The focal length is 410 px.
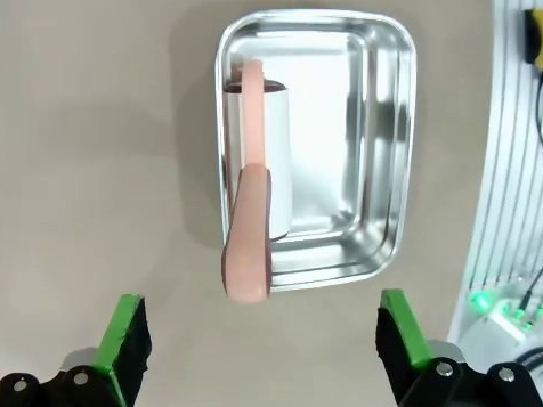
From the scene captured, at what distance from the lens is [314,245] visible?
12.76 inches

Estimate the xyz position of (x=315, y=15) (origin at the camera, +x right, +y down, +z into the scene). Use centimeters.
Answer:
(2.6, -10.9, 22.3)

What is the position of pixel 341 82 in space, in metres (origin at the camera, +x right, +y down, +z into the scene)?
(0.052, -0.089, 0.295)

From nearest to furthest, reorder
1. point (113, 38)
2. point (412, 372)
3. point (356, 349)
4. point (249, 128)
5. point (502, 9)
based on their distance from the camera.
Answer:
1. point (412, 372)
2. point (249, 128)
3. point (113, 38)
4. point (356, 349)
5. point (502, 9)

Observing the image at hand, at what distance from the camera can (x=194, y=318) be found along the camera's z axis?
0.347 m

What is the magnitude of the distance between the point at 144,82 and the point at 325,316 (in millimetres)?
257

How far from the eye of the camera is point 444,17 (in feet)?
0.957

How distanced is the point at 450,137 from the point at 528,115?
296mm

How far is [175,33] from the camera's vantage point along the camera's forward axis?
0.261 m

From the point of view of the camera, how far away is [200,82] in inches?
10.89

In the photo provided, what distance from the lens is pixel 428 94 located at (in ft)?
1.028

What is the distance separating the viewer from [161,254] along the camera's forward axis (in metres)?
0.318

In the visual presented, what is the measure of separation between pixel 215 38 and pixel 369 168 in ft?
0.496

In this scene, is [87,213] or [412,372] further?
[87,213]

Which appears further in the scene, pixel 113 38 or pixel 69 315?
pixel 69 315

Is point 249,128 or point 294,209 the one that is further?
point 294,209

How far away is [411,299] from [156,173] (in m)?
0.269

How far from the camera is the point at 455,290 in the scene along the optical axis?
400 millimetres

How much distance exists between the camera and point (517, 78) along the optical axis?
491mm

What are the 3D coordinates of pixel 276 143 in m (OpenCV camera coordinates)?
(0.003, -0.038, 0.259)

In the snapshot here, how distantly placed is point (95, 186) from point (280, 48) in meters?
0.168

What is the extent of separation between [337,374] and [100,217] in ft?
0.935

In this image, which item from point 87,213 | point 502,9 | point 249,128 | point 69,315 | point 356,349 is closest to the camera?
point 249,128
